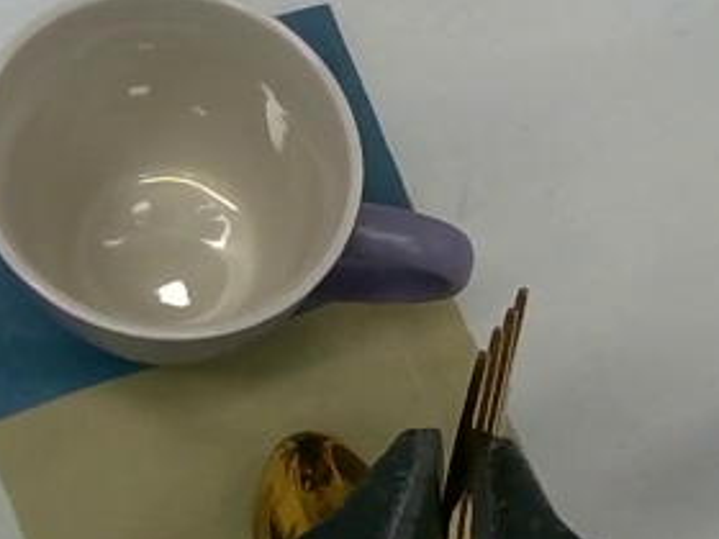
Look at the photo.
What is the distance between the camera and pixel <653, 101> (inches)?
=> About 14.5 in from the camera.
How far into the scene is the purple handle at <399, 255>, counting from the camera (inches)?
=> Looks like 9.7 in.
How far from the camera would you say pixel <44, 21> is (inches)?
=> Approximately 8.9 in.
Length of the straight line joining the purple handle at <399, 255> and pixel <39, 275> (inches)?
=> Roughly 3.2 in in a straight line.
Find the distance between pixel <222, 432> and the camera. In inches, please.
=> Somewhere near 12.1 in.
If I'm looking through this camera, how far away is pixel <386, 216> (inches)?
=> About 9.7 in from the camera.
